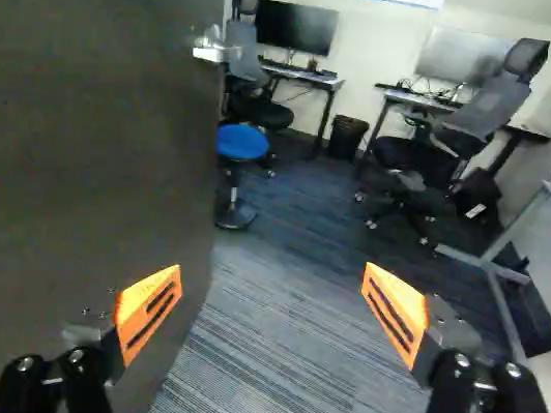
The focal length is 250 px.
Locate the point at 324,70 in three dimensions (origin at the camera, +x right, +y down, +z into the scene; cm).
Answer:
(52.0, -145.2, 271.5)

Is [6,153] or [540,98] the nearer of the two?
[6,153]

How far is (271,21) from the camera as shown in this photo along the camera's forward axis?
2465mm

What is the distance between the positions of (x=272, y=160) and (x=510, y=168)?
6.908 ft

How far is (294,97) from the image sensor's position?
9.906 feet

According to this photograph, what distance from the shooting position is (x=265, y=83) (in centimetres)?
214.3

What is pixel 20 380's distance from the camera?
0.09m

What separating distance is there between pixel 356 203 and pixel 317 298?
108.2 cm

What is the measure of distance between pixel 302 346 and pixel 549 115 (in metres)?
2.66

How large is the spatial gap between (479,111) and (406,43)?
46.21 inches

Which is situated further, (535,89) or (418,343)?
(535,89)

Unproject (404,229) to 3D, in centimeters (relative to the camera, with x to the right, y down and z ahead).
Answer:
(96.4, 17.2, 189.8)

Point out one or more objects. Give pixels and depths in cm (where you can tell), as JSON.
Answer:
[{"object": "bin", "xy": [346, 136], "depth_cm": 273.8}, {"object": "door", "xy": [81, 111]}, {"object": "metal handle", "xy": [218, 53], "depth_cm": 52.2}, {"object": "blue stool", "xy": [241, 143], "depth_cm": 128.5}]

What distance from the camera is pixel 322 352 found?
41.05 inches

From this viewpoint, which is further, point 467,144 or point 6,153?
point 467,144

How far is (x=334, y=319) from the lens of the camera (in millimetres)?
1183

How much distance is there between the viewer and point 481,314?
136.0cm

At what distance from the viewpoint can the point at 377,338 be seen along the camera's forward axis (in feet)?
3.74
